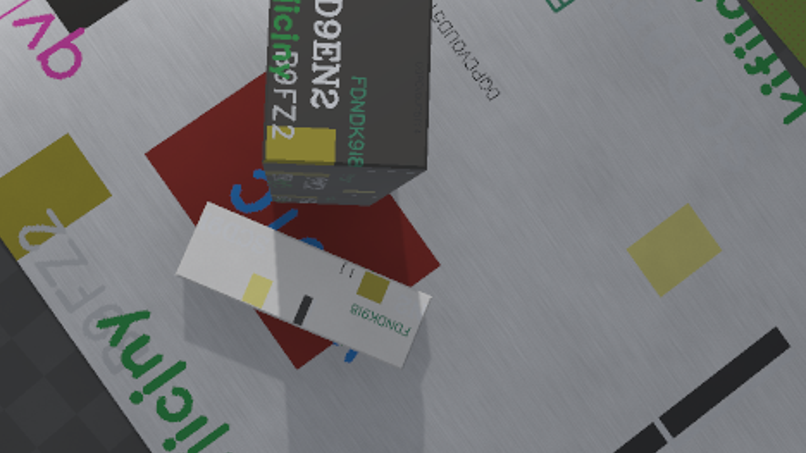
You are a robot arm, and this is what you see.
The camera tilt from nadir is 8°.
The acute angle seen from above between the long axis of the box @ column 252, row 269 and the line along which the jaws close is 25°.
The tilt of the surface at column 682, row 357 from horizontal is 0°.
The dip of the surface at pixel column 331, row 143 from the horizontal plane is 0°.
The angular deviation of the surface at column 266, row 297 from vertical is 90°.
